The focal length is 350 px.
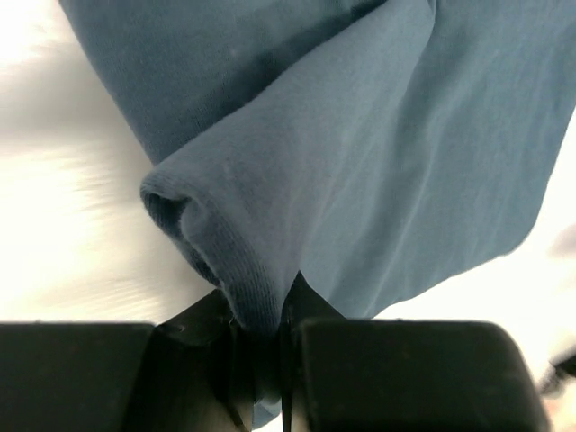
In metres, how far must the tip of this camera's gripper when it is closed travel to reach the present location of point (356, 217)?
0.064

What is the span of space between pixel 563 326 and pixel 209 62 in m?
0.581

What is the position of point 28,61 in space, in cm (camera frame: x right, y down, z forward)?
(-9.3, -5.8, 12.6)

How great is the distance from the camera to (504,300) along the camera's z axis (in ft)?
1.222

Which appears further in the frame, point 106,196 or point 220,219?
point 106,196

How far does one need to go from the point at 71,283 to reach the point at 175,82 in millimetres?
114

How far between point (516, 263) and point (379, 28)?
0.983 feet

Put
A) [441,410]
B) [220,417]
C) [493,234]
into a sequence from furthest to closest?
[493,234] → [220,417] → [441,410]

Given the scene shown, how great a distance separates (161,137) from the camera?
0.443 feet

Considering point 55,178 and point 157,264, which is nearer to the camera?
point 55,178

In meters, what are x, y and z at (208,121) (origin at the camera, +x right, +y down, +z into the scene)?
(-0.030, -0.040, 0.139)

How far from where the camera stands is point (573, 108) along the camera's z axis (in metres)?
0.253

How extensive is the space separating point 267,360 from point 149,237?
4.32 inches

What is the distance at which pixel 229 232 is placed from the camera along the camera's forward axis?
0.264 ft

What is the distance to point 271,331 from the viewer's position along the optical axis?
90mm

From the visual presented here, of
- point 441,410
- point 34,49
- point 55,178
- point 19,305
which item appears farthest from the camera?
point 19,305

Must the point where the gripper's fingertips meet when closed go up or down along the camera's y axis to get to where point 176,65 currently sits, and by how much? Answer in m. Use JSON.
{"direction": "up", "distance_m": 0.074}

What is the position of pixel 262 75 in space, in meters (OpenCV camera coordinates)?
(-0.009, -0.060, 0.142)

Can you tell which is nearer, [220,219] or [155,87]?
[220,219]

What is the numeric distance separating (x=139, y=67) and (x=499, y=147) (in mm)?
231

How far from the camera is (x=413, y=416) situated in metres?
0.029

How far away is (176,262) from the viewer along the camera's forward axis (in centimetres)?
19.2

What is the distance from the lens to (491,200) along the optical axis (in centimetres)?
25.6

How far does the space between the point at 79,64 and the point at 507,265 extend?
373mm

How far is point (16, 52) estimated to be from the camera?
123 mm

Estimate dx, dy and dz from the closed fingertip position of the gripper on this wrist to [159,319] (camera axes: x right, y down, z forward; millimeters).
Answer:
(-68, 41, 57)

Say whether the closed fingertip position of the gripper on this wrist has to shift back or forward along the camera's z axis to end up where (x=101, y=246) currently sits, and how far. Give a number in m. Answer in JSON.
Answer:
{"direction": "forward", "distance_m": 0.021}
